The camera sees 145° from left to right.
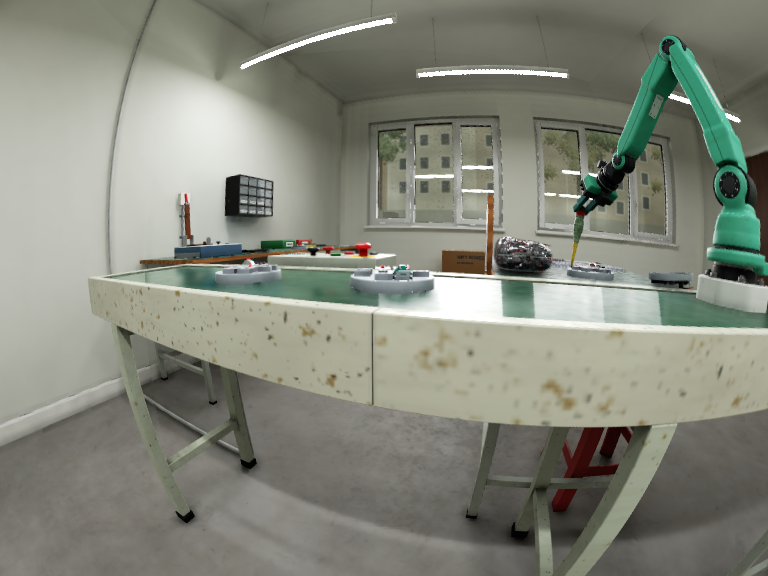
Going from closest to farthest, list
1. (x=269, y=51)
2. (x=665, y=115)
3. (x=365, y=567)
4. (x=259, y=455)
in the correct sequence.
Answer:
(x=365, y=567), (x=259, y=455), (x=269, y=51), (x=665, y=115)

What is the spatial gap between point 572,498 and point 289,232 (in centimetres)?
293.5

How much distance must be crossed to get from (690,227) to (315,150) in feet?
15.474

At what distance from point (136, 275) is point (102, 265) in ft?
3.335

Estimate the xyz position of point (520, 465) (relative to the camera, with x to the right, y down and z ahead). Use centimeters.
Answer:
(52.6, 68.4, 95.2)

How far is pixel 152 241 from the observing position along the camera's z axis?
146.6 centimetres

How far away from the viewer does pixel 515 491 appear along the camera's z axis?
821mm

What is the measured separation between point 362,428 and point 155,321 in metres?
1.059

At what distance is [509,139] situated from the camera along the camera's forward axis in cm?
301.8

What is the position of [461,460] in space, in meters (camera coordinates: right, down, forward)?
(0.301, 0.670, 1.025)

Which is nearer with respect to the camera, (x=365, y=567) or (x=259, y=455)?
(x=365, y=567)

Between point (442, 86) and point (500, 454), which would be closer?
point (500, 454)

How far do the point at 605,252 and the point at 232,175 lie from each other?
12.591 feet

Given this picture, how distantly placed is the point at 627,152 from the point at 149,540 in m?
1.699

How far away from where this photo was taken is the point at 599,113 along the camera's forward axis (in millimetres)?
2568

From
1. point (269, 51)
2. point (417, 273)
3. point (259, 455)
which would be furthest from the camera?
point (269, 51)

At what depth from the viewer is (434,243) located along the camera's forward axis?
11.499 ft

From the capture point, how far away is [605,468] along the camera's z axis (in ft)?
2.099

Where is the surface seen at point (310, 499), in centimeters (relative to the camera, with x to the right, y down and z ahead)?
(-24.3, 69.9, 81.7)

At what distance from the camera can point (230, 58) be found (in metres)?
1.722

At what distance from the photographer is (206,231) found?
6.186 feet

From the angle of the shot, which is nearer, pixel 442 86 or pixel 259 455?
pixel 259 455

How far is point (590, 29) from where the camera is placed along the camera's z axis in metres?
1.424
